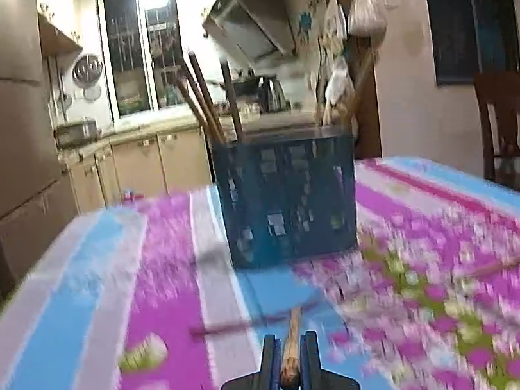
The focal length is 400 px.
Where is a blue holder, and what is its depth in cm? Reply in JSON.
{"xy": [286, 188], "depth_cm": 40.5}
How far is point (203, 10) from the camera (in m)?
2.85
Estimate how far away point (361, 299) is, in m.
0.35
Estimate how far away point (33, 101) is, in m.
1.01
